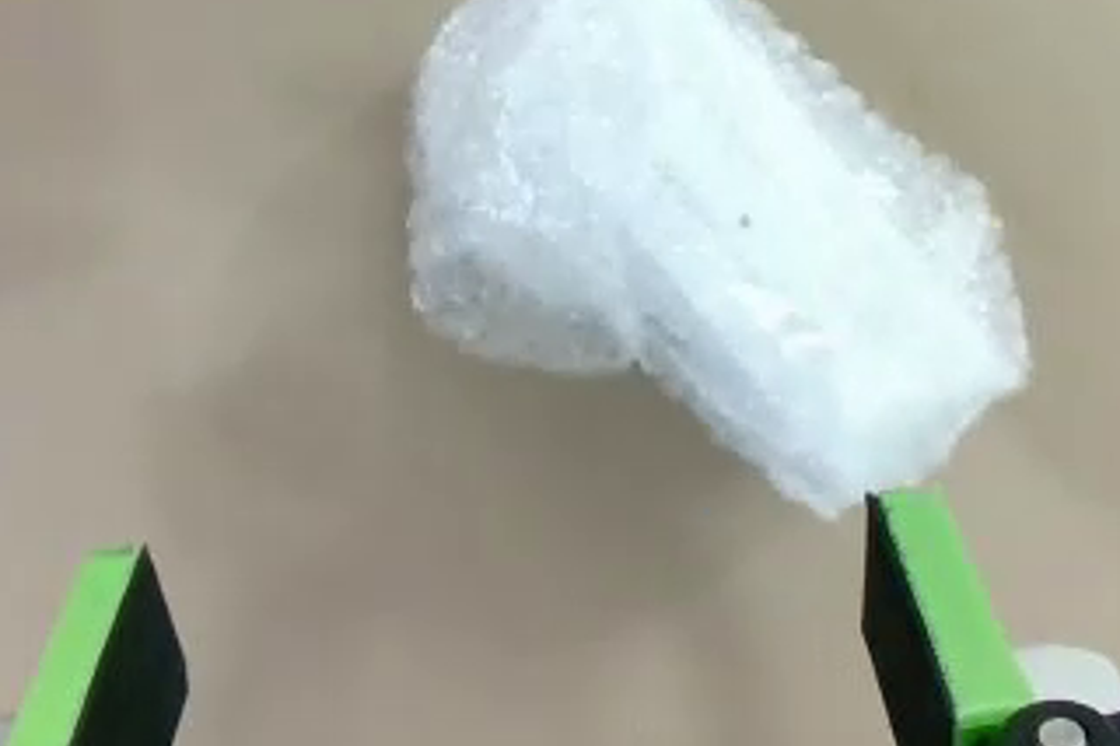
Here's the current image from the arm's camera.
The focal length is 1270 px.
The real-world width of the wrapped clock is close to 9 cm.
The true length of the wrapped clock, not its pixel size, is 15 cm.
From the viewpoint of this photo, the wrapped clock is 26 cm away.
